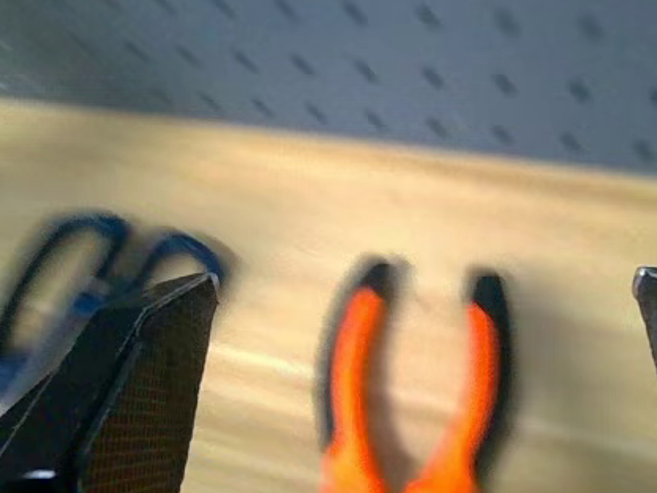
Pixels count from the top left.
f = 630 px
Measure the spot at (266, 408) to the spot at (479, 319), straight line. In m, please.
0.071
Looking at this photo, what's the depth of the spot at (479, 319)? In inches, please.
7.4
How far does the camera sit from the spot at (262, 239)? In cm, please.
23.3
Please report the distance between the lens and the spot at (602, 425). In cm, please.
16.9
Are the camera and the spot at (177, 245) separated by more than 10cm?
yes
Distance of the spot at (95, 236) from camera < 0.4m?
yes
